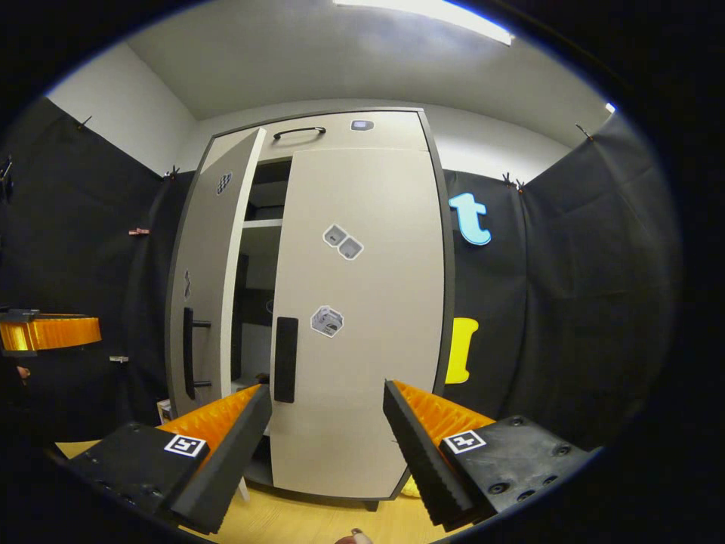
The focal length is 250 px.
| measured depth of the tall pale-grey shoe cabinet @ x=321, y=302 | 0.32 m |
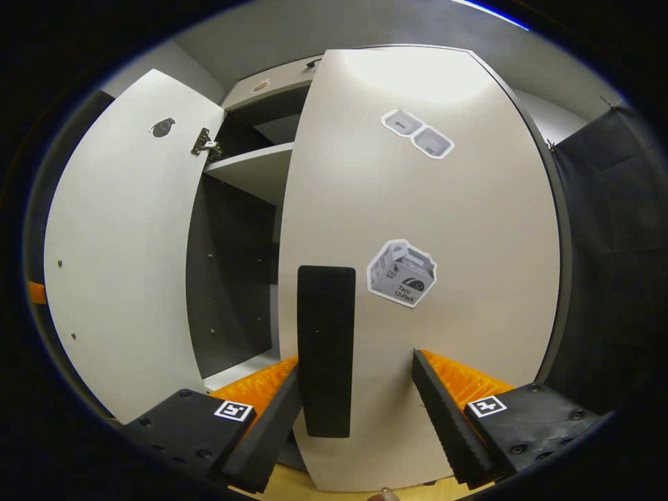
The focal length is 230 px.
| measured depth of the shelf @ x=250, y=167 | 0.35 m |
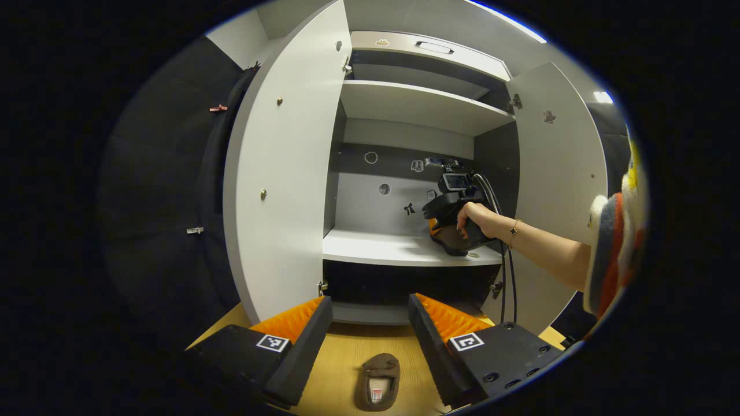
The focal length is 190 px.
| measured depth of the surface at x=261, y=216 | 0.14 m |
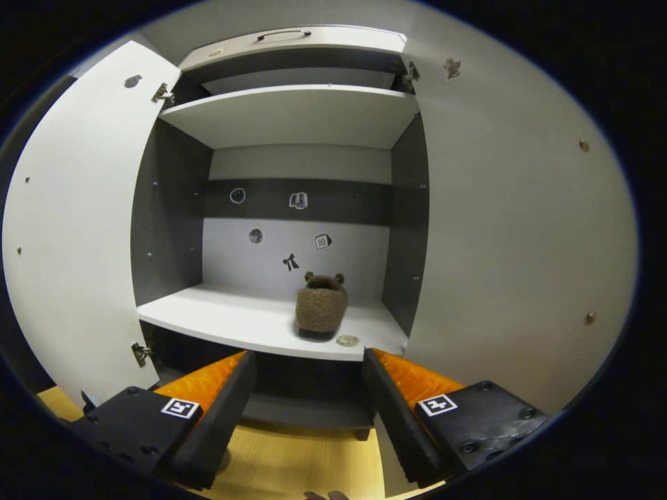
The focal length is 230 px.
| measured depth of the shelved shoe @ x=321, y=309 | 0.31 m |
